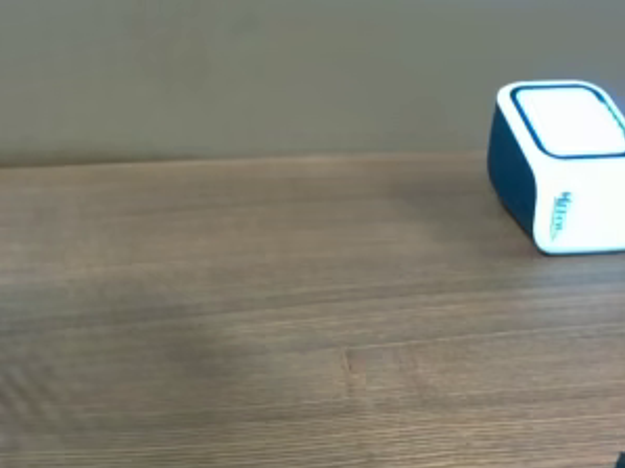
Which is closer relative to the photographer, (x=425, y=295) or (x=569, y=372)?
(x=569, y=372)

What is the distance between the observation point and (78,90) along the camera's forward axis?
58.6 centimetres

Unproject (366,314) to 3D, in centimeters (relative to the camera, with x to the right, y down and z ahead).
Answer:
(3.2, 5.0, 42.0)

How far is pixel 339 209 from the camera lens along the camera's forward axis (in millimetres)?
541

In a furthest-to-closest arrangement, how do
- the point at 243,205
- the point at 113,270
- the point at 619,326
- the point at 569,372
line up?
the point at 243,205
the point at 113,270
the point at 619,326
the point at 569,372

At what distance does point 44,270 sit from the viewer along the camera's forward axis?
0.455 m

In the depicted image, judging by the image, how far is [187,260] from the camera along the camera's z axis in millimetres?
470

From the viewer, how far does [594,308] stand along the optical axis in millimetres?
430

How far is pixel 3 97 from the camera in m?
0.579

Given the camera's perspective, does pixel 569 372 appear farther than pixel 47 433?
Yes

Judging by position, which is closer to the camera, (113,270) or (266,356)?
(266,356)

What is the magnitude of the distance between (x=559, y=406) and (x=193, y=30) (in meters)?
0.410

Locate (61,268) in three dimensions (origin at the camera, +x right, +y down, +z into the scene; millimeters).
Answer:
(-174, 24, 458)

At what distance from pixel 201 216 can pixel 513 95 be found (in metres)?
0.254

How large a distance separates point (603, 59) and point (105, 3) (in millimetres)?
442

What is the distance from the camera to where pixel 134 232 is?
501 millimetres

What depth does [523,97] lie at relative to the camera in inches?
20.52

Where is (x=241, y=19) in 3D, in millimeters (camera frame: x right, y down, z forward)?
(-61, -181, 574)

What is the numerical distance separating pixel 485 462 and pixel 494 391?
51 mm

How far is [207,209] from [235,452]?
25.3 centimetres

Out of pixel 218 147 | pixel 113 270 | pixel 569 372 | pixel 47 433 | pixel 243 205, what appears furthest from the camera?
pixel 218 147

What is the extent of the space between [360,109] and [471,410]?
34.6cm

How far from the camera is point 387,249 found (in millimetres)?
490
